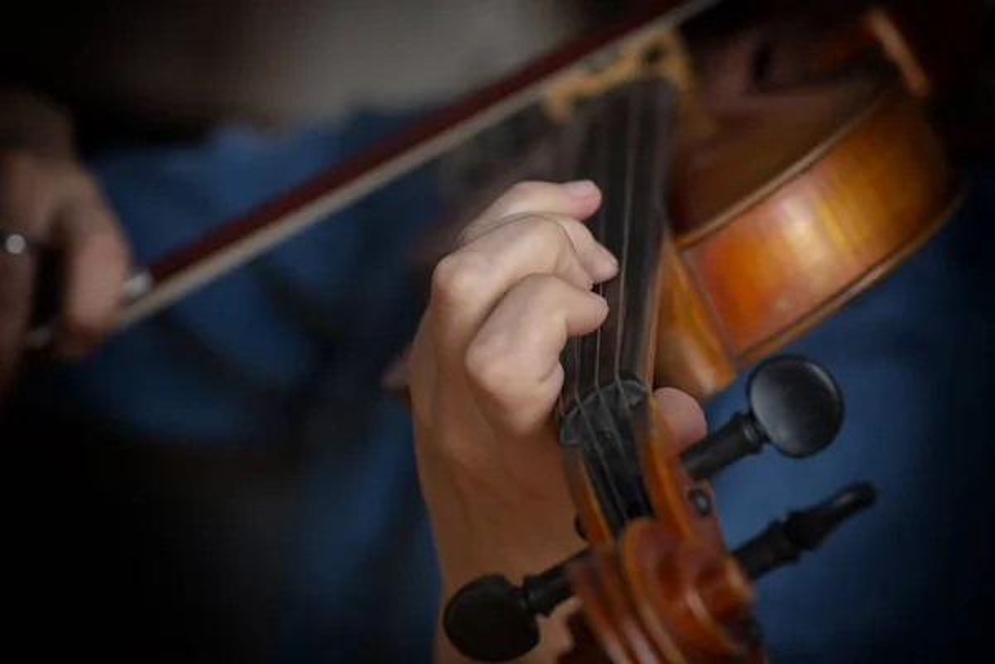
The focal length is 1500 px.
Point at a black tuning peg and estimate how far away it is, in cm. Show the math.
Position in the image: (773, 417)
Edge pixels: (685, 468), (834, 380)
Size in pixels = √((834 - 685)² + (468 - 380)²) = 173 px
True size ≈ 4.4 cm
Depth = focal length × true size / size in pixels = 1500 × 4.4 / 173 = 38.2 cm
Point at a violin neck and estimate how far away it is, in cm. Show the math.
Position in the image: (629, 296)
Edge pixels: (609, 528), (639, 80)
Size in pixels = √((639 - 609)² + (528 - 80)²) = 449 px
True size ≈ 12.6 cm
Depth = focal length × true size / size in pixels = 1500 × 12.6 / 449 = 42.1 cm
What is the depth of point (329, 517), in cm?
60.8
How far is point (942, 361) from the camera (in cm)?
47.8
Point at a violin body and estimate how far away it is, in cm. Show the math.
Position in the image: (793, 223)
Edge pixels: (657, 359), (919, 103)
Size in pixels = √((919 - 657)² + (359 - 103)²) = 366 px
True size ≈ 12.4 cm
Depth = focal length × true size / size in pixels = 1500 × 12.4 / 366 = 50.8 cm
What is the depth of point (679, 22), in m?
0.75
